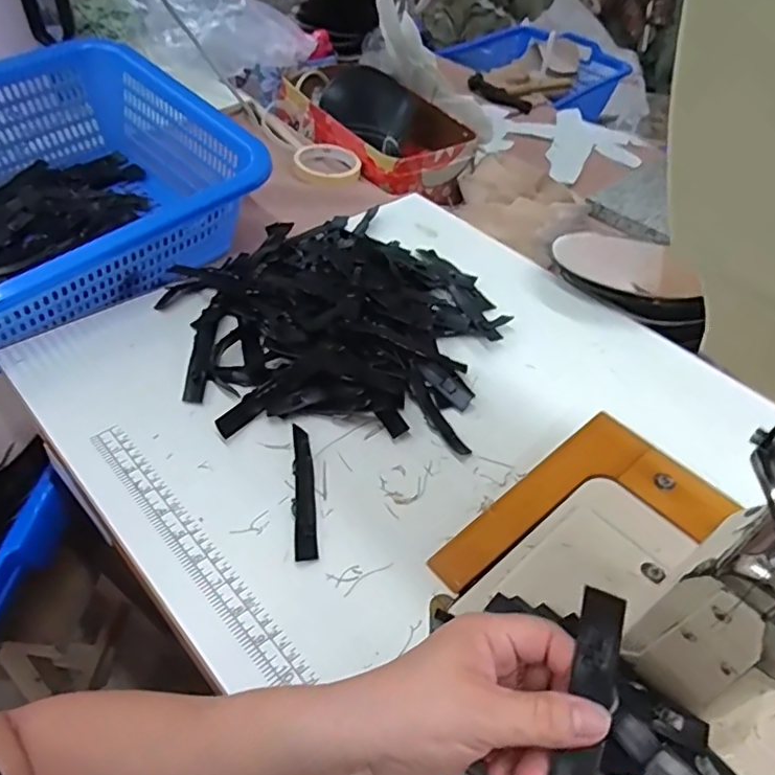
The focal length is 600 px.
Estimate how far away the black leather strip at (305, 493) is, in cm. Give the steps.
Opposite edges: (301, 428), (307, 562)
Real size ≈ 10.3 cm
Size in the image = √((307 − 301)² + (562 − 428)²) = 134 px
Distance from the camera = focal length × real size / size in the image = 600 × 10.3 / 134 = 46.1 cm
